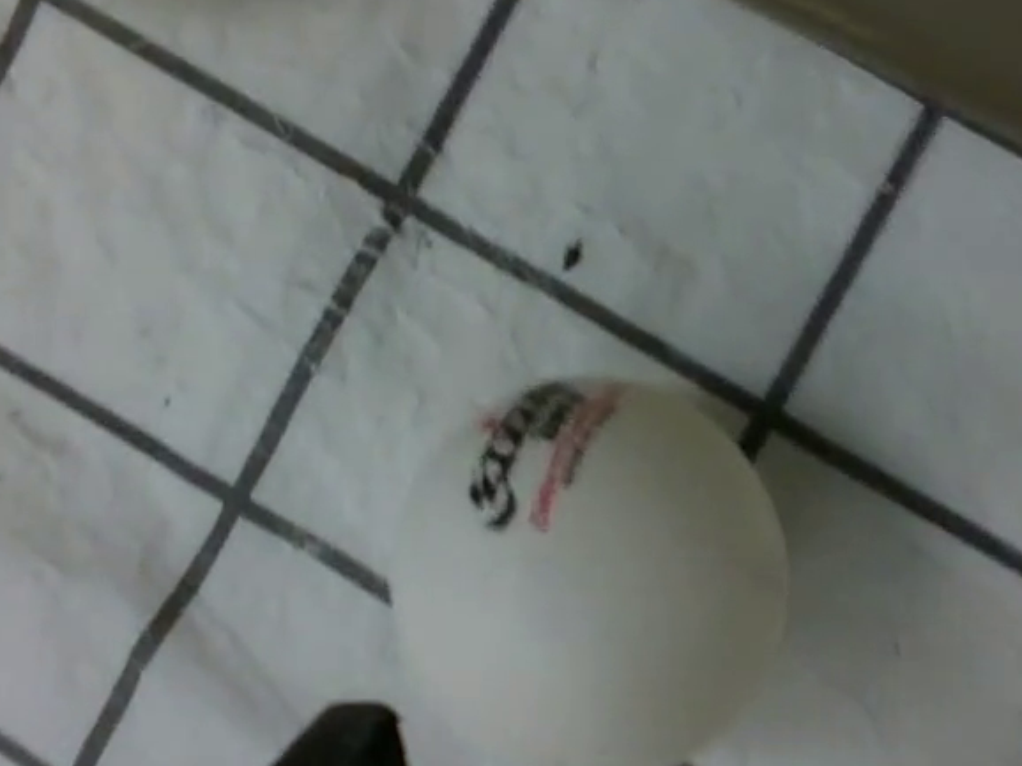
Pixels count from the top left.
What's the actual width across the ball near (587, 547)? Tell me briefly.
Something like 3.9 centimeters.
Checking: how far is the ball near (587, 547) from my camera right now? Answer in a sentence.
The ball near (587, 547) sits about 15.1 centimeters away.
